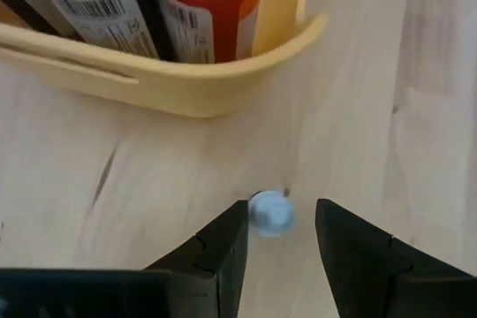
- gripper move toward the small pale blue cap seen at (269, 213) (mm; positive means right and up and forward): (-1, -5, +8)
